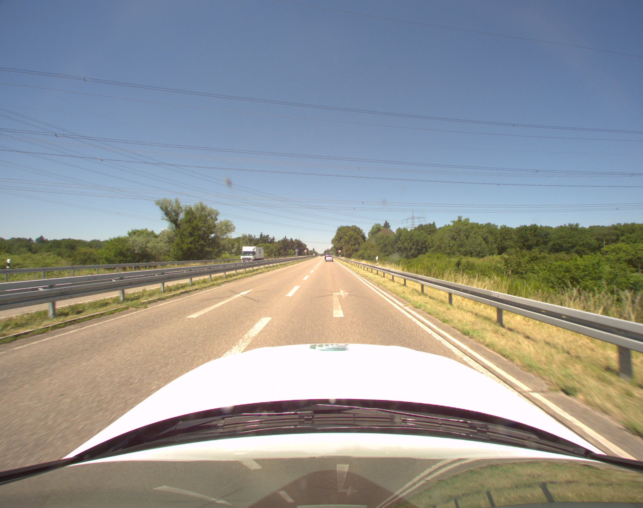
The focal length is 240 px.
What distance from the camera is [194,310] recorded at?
690cm

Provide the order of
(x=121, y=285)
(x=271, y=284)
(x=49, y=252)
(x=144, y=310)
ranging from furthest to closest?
(x=49, y=252)
(x=271, y=284)
(x=121, y=285)
(x=144, y=310)

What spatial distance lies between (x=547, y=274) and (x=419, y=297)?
847 centimetres

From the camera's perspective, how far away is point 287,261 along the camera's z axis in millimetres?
38523

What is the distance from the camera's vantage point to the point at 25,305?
525cm

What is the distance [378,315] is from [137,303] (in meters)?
7.23

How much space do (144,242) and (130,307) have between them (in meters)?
53.6

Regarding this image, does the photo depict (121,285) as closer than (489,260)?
Yes

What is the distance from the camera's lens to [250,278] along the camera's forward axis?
16219 mm

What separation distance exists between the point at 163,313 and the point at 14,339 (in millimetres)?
2508

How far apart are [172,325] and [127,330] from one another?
84cm

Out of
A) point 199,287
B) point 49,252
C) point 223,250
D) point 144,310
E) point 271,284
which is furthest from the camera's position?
point 223,250

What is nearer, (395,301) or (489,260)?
(395,301)

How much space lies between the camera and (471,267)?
77.4ft

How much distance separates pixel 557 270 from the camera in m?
12.0

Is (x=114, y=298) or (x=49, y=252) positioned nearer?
(x=114, y=298)

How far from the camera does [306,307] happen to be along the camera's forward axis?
7171mm

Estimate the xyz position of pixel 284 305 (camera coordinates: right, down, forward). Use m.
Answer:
(-1.26, 1.60, 7.34)

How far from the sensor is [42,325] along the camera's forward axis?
507cm

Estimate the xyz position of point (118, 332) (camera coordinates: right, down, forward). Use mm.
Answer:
(-4244, 1618, 4920)

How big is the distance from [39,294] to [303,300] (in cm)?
641

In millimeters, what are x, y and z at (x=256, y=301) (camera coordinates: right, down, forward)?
(-2306, 1617, 7964)

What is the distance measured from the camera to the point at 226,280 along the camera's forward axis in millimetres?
14191
